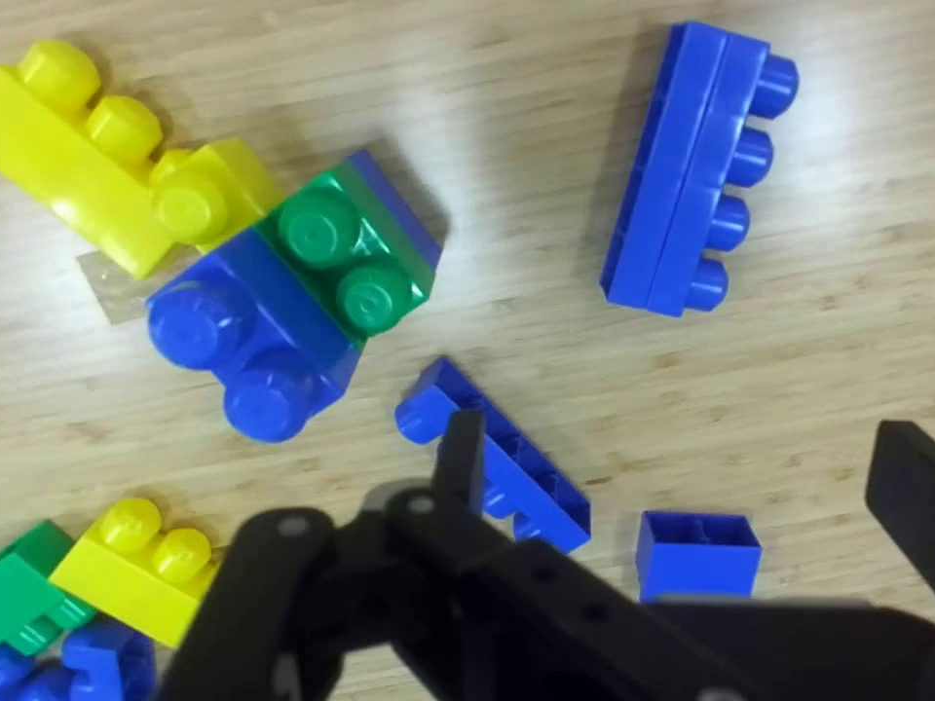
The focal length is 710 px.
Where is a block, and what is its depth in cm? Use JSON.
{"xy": [530, 493], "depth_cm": 38.5}
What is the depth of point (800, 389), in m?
0.41
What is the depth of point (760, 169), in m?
0.33
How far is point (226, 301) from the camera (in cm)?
23.1
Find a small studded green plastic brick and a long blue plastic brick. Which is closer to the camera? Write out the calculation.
Small studded green plastic brick: at (2, 607), depth ≈ 39.6 cm
Long blue plastic brick: at (698, 42), depth ≈ 30.0 cm
Comparison: 30.0 < 39.6
Closer: long blue plastic brick
